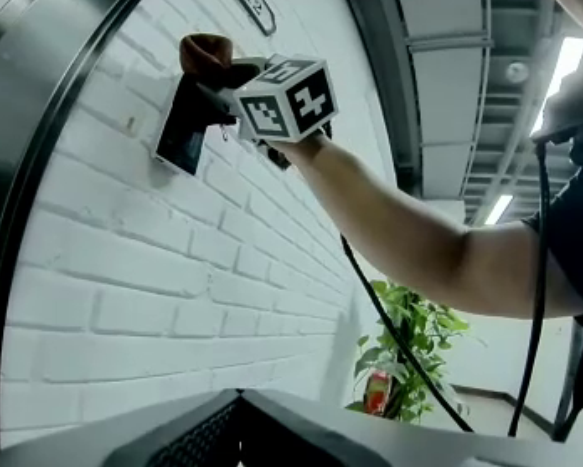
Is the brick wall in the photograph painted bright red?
No, it is not.

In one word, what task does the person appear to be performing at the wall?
Wiping

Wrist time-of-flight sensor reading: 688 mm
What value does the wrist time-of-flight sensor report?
The wrist time-of-flight sensor reports 688 mm.

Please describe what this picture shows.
A person's outstretched arm holds a device bearing a cube with black-and-white markers near a dark rectangular object on a white brick wall, with a leafy green plant in the background.

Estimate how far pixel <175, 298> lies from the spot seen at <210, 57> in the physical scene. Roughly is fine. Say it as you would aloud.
thirty-four centimetres

